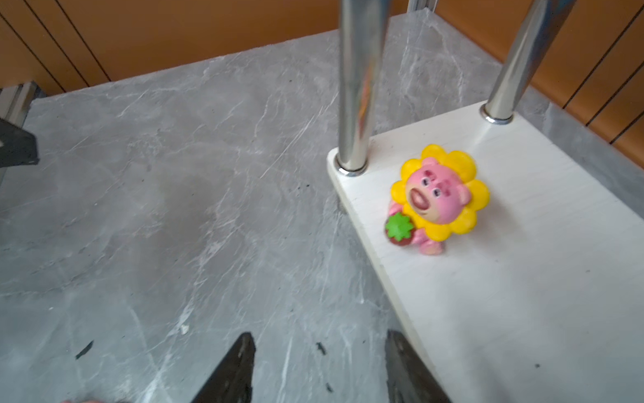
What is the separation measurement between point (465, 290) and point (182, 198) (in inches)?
11.27

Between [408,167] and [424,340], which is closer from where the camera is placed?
[424,340]

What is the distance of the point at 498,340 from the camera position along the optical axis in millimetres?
171

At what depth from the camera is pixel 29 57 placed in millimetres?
416

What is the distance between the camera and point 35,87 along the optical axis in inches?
17.45

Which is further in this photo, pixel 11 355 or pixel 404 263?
pixel 11 355

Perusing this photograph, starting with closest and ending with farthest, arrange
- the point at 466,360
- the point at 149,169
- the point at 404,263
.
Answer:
the point at 466,360
the point at 404,263
the point at 149,169

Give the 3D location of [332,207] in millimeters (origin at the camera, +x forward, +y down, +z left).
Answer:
(301, 5, -10)

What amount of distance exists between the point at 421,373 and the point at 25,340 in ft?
1.080

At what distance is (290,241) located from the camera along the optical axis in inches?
11.05

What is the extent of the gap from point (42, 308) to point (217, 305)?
15.8cm

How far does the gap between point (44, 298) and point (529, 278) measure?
0.401 m

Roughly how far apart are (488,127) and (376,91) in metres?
0.148

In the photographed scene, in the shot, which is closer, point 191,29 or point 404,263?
point 404,263

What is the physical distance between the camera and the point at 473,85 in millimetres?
406

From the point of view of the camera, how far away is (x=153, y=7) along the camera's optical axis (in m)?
0.421

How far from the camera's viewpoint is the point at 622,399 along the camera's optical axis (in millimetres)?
155

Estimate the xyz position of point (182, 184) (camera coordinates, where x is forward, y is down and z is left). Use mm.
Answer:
(322, -19, 163)

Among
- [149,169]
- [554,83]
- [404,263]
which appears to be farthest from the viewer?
[554,83]

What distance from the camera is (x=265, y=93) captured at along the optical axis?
0.408 metres

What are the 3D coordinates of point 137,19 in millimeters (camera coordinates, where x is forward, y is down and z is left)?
(425, -272, 294)

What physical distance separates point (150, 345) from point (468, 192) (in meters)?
0.266

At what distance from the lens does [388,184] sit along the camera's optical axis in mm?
234
